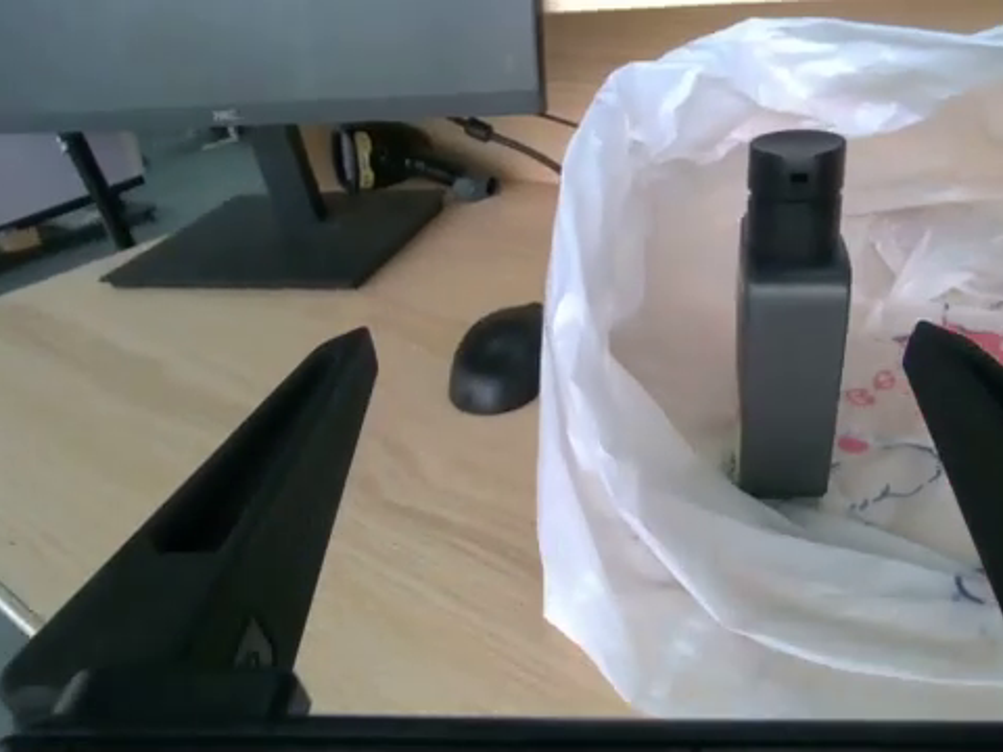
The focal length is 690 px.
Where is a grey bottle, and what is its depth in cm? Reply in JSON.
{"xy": [790, 314], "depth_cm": 23.6}
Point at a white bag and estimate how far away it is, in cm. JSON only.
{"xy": [640, 418], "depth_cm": 24.6}
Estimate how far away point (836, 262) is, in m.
0.235
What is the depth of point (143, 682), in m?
0.059
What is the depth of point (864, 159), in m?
0.352
